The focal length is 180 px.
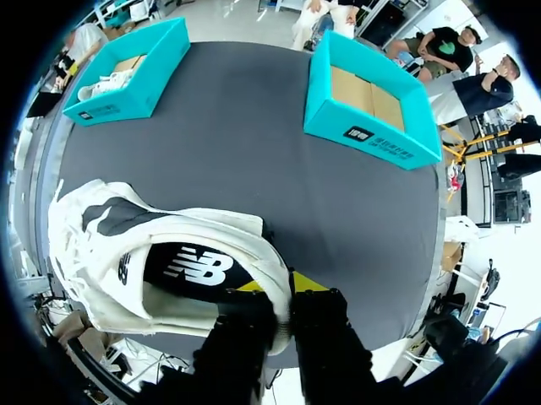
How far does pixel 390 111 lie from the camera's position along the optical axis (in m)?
0.457

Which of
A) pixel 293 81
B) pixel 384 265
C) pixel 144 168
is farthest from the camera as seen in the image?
pixel 384 265

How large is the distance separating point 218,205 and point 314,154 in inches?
9.46

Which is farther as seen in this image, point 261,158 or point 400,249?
point 400,249

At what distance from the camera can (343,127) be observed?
0.337 m

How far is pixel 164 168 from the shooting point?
0.325 metres

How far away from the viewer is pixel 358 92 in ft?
1.418

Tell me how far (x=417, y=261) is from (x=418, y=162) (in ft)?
1.100

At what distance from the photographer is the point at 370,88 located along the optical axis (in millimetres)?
446

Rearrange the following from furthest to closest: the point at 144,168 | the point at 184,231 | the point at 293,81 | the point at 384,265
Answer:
the point at 384,265, the point at 293,81, the point at 144,168, the point at 184,231

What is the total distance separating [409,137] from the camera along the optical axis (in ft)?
0.979

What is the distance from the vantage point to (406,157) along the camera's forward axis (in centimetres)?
38.2

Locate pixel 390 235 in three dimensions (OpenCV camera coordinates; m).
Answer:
(0.305, 0.080, 0.437)

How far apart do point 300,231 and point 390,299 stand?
0.394 meters

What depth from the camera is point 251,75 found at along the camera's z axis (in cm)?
37.1

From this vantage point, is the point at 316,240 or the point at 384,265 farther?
the point at 384,265

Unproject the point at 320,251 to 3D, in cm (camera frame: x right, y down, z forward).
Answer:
(8.4, 10.1, 39.1)

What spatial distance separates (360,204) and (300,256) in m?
0.196

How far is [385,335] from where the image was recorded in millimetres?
439

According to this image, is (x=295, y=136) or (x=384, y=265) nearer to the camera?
(x=295, y=136)

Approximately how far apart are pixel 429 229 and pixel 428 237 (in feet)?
0.104

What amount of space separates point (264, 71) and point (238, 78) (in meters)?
0.074

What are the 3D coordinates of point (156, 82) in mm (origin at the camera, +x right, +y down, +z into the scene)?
(-322, -318, 275)
